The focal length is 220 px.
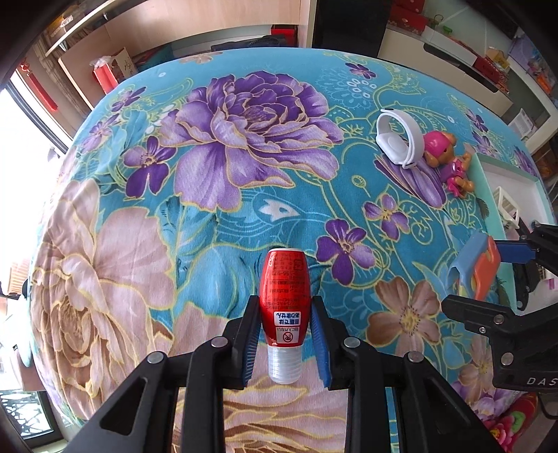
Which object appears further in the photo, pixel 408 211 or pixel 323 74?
pixel 323 74

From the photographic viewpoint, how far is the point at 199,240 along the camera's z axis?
15.7cm

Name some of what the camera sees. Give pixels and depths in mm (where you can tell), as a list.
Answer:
- small red bottle (285, 296): 110 mm
- block (476, 272)

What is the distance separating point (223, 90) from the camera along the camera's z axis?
0.210 metres

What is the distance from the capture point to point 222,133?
18.7cm

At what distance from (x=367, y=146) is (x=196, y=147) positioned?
0.172 m

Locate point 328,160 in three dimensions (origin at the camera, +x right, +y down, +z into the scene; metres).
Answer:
(0.041, -0.077, 0.180)

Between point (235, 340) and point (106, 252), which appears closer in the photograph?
point (235, 340)

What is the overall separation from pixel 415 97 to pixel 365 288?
0.975 feet

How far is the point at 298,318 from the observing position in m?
0.109

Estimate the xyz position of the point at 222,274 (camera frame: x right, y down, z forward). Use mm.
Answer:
(-44, 20, 150)

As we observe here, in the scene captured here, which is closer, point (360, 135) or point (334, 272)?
point (334, 272)

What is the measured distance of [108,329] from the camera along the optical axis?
0.134 meters

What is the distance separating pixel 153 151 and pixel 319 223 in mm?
185

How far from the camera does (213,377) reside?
58 mm

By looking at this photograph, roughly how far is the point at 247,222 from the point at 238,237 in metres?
0.013

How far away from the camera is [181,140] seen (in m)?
0.185

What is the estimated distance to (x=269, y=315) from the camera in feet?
0.359
